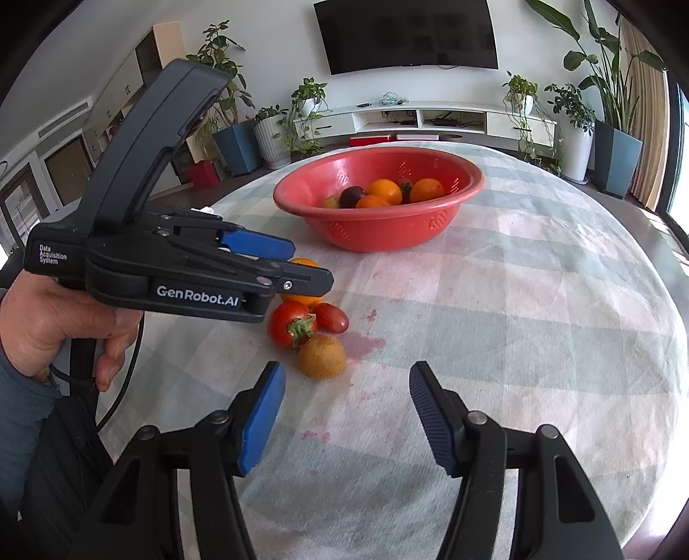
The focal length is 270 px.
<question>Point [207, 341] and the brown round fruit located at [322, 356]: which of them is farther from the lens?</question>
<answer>point [207, 341]</answer>
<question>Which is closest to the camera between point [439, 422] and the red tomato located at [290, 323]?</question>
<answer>point [439, 422]</answer>
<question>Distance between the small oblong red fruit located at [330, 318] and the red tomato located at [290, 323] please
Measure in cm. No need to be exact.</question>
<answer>about 3 centimeters</answer>
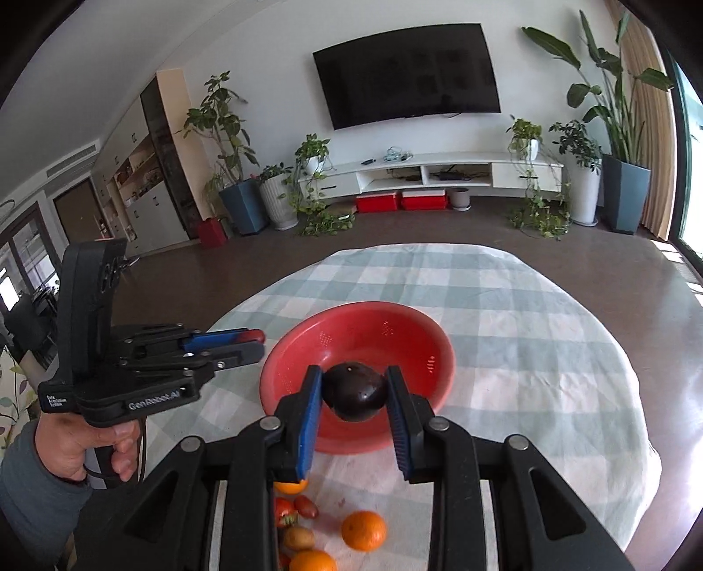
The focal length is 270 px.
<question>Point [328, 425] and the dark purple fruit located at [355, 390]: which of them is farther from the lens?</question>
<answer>point [328, 425]</answer>
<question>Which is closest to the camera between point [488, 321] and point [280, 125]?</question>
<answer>point [488, 321]</answer>
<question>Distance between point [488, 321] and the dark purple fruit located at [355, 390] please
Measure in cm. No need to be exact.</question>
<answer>about 30 centimeters</answer>
